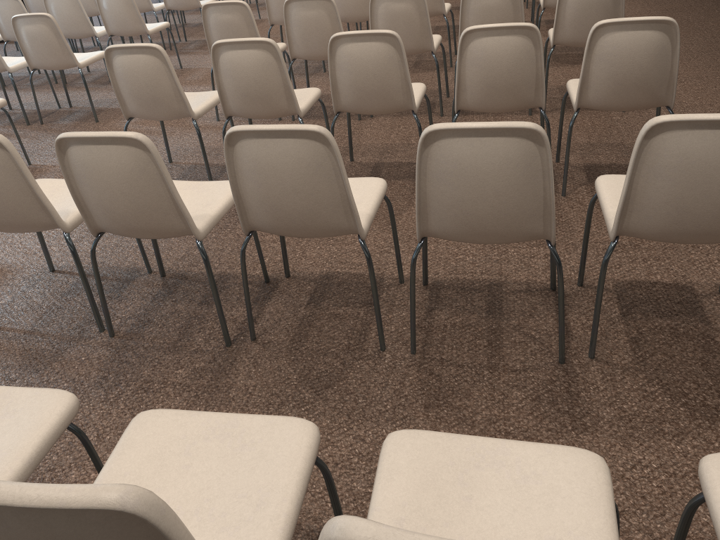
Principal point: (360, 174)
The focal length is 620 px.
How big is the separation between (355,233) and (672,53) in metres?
1.68

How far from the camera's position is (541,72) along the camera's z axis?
289cm

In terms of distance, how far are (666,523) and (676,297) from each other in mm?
982

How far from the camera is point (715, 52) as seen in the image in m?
5.05

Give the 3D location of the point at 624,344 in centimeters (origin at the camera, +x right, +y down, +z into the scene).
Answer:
(91, 59, 214)

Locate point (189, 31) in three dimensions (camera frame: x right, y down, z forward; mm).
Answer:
(-2230, -1868, 8061)

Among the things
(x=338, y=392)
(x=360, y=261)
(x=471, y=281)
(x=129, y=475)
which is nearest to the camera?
(x=129, y=475)

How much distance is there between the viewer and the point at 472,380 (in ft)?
6.73

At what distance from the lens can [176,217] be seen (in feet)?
6.97

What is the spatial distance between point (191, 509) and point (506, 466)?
626 mm

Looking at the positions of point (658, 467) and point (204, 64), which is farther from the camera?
point (204, 64)

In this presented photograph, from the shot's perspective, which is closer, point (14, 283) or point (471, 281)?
point (471, 281)

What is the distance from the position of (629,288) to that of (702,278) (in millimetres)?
292

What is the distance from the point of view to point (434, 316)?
2.37 metres

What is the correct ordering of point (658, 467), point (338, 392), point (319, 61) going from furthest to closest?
point (319, 61)
point (338, 392)
point (658, 467)

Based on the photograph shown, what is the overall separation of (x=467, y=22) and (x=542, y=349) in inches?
95.4

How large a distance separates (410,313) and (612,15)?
8.58 feet

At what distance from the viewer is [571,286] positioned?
245cm

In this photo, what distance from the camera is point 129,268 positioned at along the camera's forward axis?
2.91 m

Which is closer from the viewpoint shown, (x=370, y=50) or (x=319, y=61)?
(x=370, y=50)

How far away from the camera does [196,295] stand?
265 centimetres

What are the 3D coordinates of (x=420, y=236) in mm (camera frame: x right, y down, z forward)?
(196, 202, 2011)

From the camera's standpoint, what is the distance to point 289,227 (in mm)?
2061
